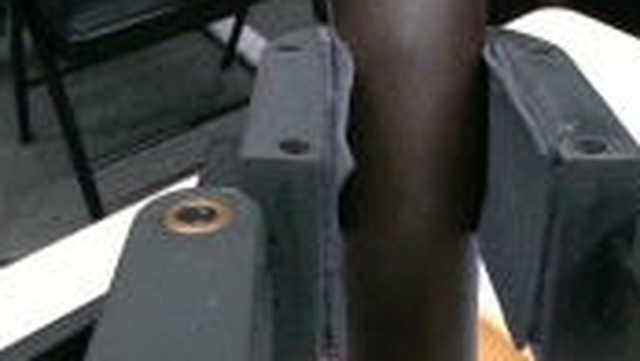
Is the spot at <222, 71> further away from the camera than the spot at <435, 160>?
yes
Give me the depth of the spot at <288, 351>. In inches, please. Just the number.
3.5
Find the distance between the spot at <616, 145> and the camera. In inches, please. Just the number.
3.1
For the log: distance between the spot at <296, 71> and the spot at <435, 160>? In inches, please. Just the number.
0.8
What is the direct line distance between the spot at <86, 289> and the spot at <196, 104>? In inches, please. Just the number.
46.7
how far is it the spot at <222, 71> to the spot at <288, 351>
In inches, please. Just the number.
62.2
